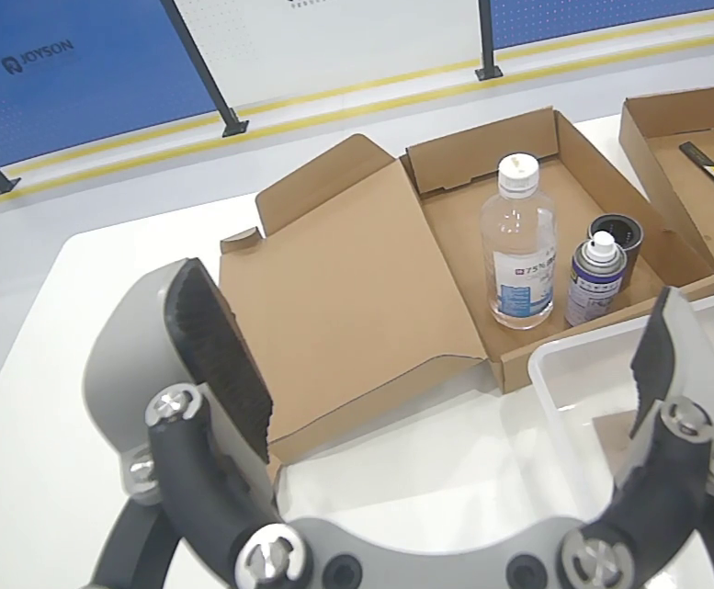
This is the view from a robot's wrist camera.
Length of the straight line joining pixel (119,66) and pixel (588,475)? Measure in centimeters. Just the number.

279.4

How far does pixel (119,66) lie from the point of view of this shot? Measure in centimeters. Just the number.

235.5

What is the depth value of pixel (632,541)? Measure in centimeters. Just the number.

6.0

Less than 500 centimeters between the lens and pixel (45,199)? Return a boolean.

True

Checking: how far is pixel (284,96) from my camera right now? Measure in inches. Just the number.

98.4

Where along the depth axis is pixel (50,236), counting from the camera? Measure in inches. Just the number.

93.1

